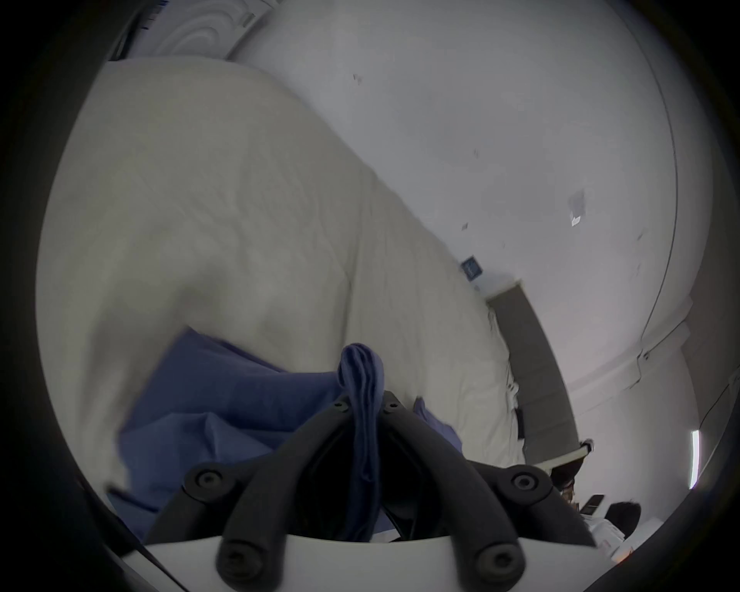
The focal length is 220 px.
- hey which is further back, pixel 267,234 or the point at 223,408
- Between pixel 267,234 and the point at 223,408, the object deeper in the scene is pixel 267,234.
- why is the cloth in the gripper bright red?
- It isn't red, the cloth in the gripper is blue.
- Tell me which of pixel 201,261 and pixel 279,200 sits nearer to the lens.
- Between pixel 201,261 and pixel 279,200, the lens is nearest to pixel 201,261.
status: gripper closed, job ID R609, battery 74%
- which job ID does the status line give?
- job ID R609
- Say which is more distant from the camera: pixel 336,242 or pixel 548,204.
- In terms of distance to the camera, between pixel 336,242 and pixel 548,204 the larger belongs to pixel 548,204.
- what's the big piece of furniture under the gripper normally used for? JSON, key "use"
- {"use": "sleeping or resting on"}
- What depth does the camera see pixel 421,278 at? Measure in centimetres.
- The depth at pixel 421,278 is 60.1 cm.
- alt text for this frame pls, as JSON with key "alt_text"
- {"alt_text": "Fisheye wrist-camera view of a black gripper holding folded fabric over a bed beside a pale wall"}
